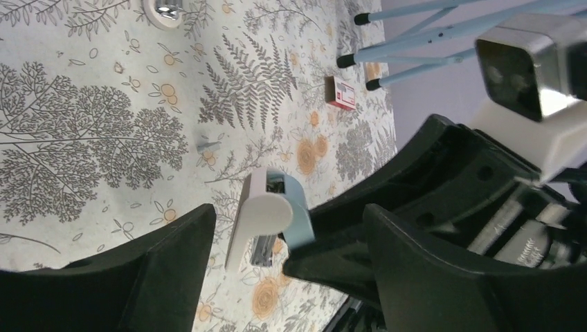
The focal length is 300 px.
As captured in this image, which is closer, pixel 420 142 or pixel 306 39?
pixel 420 142

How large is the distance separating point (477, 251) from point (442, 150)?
58 mm

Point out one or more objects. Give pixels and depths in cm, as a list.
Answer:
- red-and-white box (340,93): 43.1 cm

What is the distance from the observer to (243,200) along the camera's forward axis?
0.145m

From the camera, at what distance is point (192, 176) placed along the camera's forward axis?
24.5 cm

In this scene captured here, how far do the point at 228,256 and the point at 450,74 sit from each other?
66.1 centimetres

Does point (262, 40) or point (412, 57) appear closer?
point (262, 40)

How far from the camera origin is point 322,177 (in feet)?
1.353

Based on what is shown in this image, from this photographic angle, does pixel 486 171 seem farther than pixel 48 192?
No

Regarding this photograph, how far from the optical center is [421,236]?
0.097 metres

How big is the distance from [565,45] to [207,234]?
0.548 feet

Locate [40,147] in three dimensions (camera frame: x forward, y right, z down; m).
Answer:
(0.165, -0.143, -0.012)

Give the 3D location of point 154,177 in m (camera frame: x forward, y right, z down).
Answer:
(0.219, -0.103, 0.006)

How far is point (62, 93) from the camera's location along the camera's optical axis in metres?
0.174

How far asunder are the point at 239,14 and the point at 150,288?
11.12 inches

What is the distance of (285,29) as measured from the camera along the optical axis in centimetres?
35.4

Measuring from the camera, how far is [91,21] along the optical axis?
18.7 cm

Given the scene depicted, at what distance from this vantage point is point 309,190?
1.265ft
